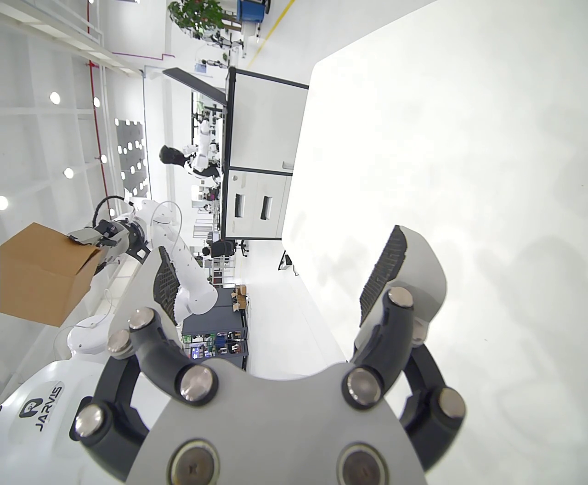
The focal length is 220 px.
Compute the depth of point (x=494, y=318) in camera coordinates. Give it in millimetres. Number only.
204
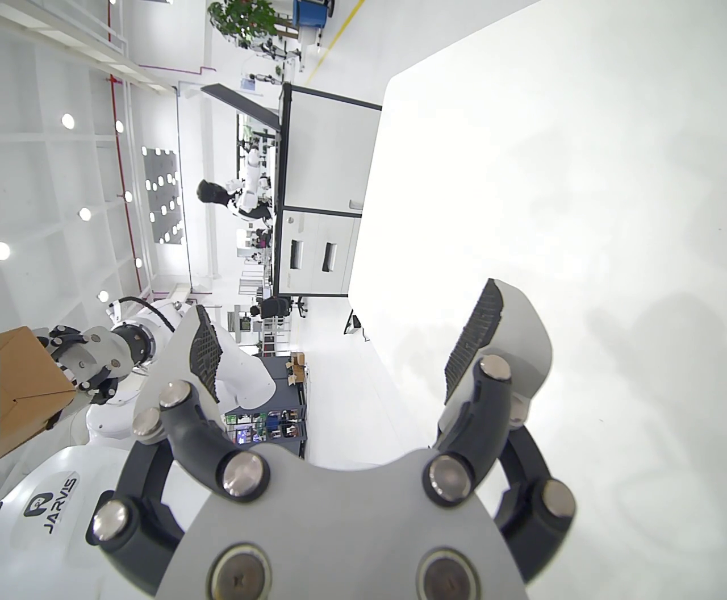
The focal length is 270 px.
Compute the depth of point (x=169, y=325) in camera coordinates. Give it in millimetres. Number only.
421
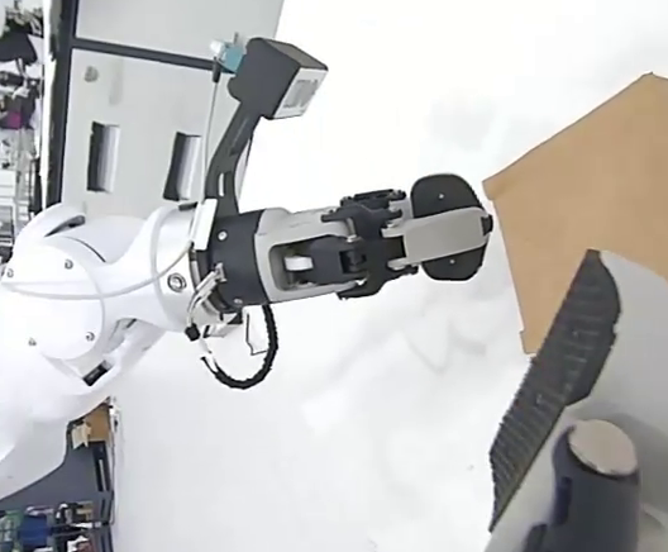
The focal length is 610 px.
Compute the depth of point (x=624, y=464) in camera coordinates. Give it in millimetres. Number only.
80
